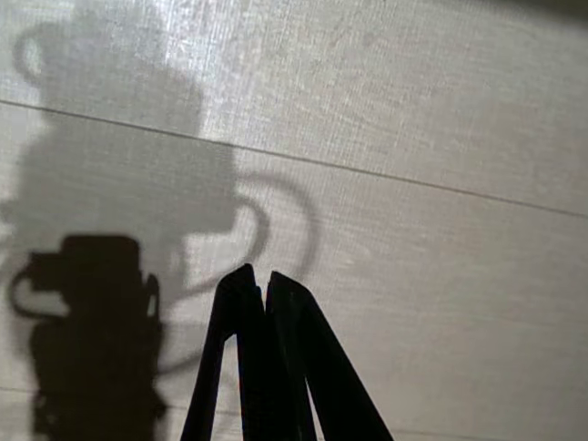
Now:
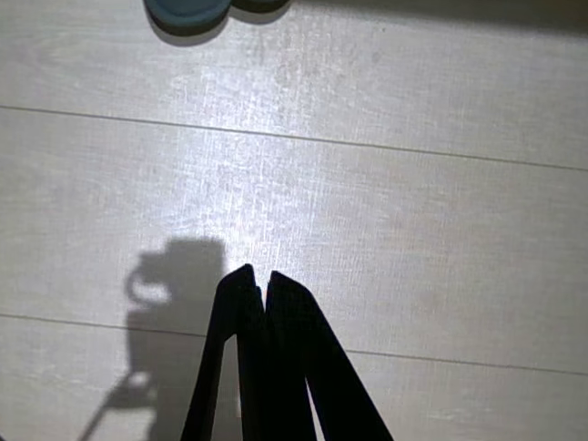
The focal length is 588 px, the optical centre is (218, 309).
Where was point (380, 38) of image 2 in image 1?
[378, 12]
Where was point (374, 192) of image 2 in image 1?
[340, 230]
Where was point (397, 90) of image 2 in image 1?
[389, 92]
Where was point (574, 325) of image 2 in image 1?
[542, 396]
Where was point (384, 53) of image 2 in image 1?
[380, 35]
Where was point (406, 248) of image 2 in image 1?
[369, 302]
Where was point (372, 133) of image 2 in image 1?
[348, 150]
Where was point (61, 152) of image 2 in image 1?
out of view
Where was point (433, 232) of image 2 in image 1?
[405, 285]
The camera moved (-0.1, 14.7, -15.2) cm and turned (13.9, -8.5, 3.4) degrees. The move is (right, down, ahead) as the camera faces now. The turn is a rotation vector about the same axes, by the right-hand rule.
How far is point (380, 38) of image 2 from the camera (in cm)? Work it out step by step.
Match in image 1: (378, 12)
Lens distortion: small
Corrected for the turn = (378, 12) rotated by (-13.9, 8.5, -3.4) degrees = (444, 154)
Shift in y = 154 - 38 = 116 px
Pixels from centre = 154 - 309 = -155 px
Depth = (focal length · move down - pixels from centre · move ahead) / shift = (588 · 14.7 - (-155) · (-15.2)) / 116 = (8643.6 - 2356) / 116 = 6287.6 / 116 = 54.2 cm
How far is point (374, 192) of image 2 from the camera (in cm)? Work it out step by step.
Match in image 1: (340, 230)
Lens distortion: small
Corrected for the turn = (340, 230) rotated by (-13.9, 8.5, -3.4) degrees = (433, 363)
Shift in y = 363 - 192 = 171 px
Pixels from centre = 363 - 309 = 54 px
Depth = (focal length · move down - pixels from centre · move ahead) / shift = (588 · 14.7 - 54 · (-15.2)) / 171 = (8643.6 - (-820.8)) / 171 = 9464.4 / 171 = 55.3 cm
